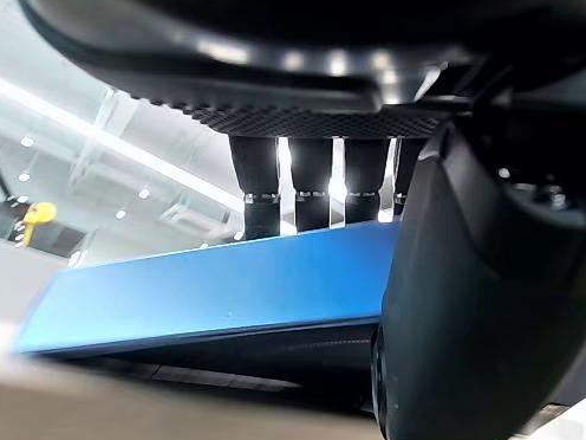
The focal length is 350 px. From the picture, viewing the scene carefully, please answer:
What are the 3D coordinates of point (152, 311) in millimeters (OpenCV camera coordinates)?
(-40, 27, 106)

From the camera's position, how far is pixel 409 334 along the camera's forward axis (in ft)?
0.198

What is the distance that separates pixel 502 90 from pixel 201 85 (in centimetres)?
4.3

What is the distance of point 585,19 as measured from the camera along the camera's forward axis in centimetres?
3.8

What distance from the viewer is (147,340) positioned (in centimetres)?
10.0

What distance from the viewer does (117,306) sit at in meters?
0.112

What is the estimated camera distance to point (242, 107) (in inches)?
2.52

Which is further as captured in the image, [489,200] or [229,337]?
[229,337]

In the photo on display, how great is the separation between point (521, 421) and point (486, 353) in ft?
0.068

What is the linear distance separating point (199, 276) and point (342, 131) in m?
0.061

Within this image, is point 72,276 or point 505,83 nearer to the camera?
point 505,83

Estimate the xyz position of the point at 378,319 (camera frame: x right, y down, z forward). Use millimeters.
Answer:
(21, 25, 84)

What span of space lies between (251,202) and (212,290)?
52mm

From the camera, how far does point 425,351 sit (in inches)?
2.24

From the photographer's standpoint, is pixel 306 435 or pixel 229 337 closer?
pixel 229 337

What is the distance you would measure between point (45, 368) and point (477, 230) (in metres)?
0.122

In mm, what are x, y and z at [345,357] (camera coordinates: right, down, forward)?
(16, 42, 104)

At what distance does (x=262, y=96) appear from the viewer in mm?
57

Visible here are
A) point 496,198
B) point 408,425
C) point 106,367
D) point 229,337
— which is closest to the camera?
point 496,198

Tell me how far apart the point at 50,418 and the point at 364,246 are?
0.329ft

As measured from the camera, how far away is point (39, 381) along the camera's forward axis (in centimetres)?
10.2

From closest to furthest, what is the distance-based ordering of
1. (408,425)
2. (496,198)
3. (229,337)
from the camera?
(496,198), (408,425), (229,337)

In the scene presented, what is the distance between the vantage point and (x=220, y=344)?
0.099 metres
